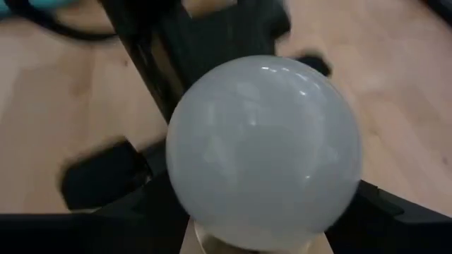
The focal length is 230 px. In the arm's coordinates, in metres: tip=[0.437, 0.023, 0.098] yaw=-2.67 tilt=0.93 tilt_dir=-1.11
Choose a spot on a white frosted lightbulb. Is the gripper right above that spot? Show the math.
White frosted lightbulb: pixel (265, 147)
Where the gripper would land: (250, 167)
Error right in the picture ~ -0.001 m
Error up in the picture ~ -0.013 m, ignoring height (the point only appears above the landing spot because of the viewpoint)
Picture right, in the arm's axes = (cos(yaw), sin(yaw)) = (cos(-2.67), sin(-2.67)) = (-0.891, -0.454)
Picture up, in the arm's axes = (-sin(yaw), cos(yaw)) = (0.454, -0.891)
Move = error right * picture right + error up * picture up = -0.001 * (-0.891, -0.454) + (-0.013) * (0.454, -0.891) = (-0.005, 0.012) m
Goal = tip + move = (0.437, 0.023) + (-0.005, 0.012) = (0.432, 0.035) m
Distance to move = sqrt((-0.005)**2 + 0.012**2) = 0.013 m
Lined up (within 0.02 m)? 0.013 < 0.02, so yes
